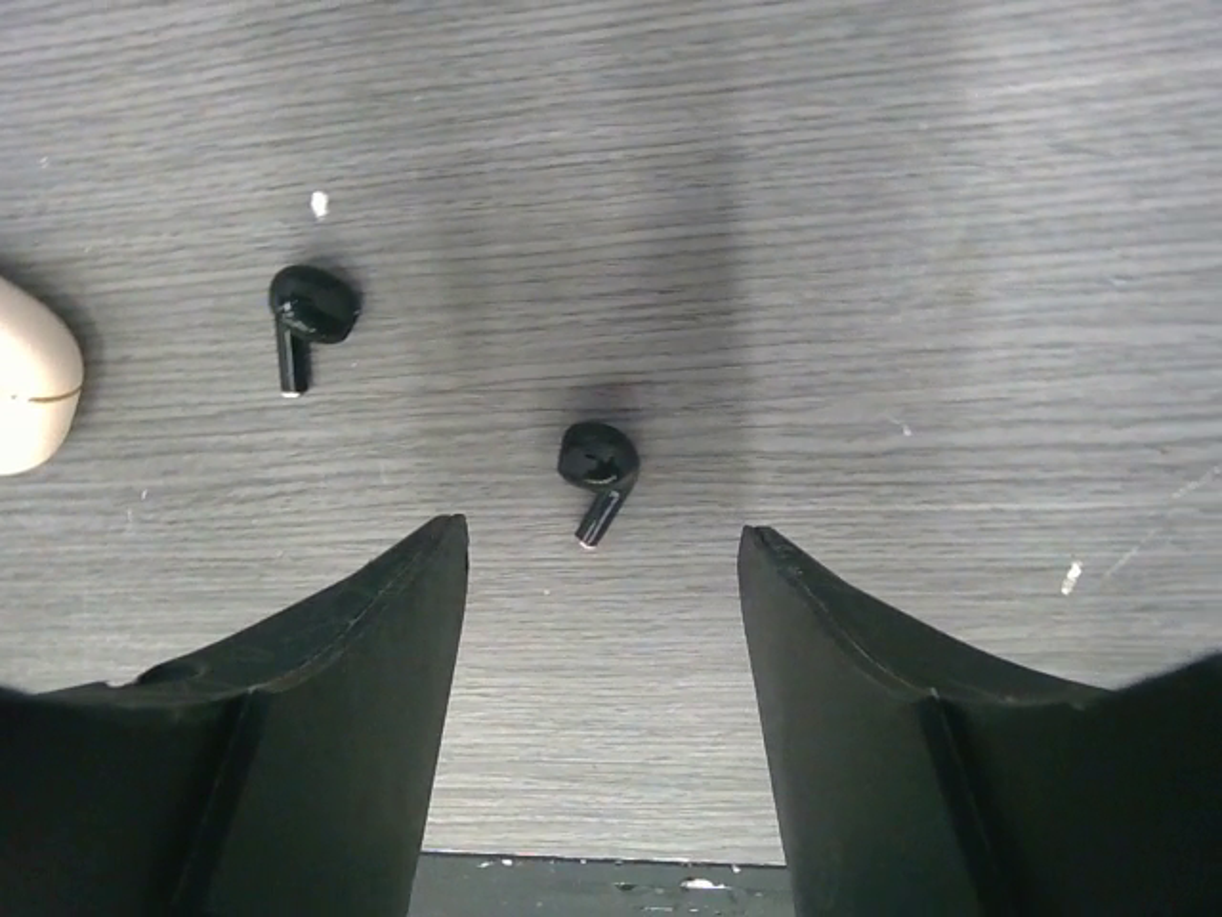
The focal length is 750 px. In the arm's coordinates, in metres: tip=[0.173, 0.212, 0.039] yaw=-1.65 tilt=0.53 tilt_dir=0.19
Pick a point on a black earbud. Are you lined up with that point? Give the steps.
Black earbud: at (600, 463)
Going straight down, the gripper lands at: (616, 504)
Gap right in the image: about -0.002 m
Gap up in the image: about 0.012 m
Image right, in the arm's axes = (cos(yaw), sin(yaw)) = (cos(-1.65), sin(-1.65)) = (-0.079, -0.997)
Image up, in the arm's axes = (-sin(yaw), cos(yaw)) = (0.997, -0.079)
Move = gap right * image right + gap up * image up = -0.002 * (-0.079, -0.997) + 0.012 * (0.997, -0.079) = (0.012, 0.001) m
Goal = tip + move = (0.173, 0.212) + (0.012, 0.001) = (0.185, 0.213) m
Length of the move = sqrt(0.012^2 + 0.001^2) = 0.012 m
Lined up (within 0.02 m)? 0.012 < 0.02, so yes
